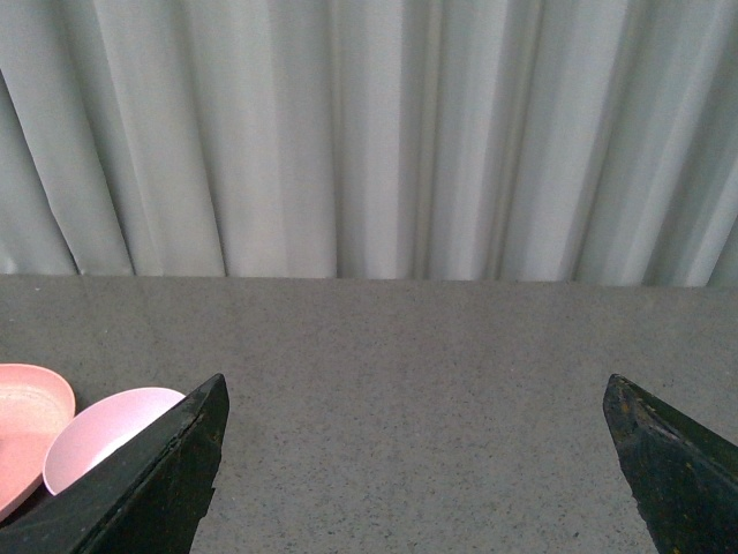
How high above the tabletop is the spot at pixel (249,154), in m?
0.20 metres
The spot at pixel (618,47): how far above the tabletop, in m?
0.33 metres
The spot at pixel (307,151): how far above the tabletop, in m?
0.20 metres
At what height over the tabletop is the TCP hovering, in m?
0.29 metres
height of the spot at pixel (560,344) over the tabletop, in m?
0.00 metres
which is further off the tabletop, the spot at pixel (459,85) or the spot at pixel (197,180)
the spot at pixel (459,85)
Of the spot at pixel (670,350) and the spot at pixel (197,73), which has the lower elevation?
the spot at pixel (670,350)
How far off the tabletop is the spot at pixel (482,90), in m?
0.28 metres
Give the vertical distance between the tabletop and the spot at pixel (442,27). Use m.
0.35 metres
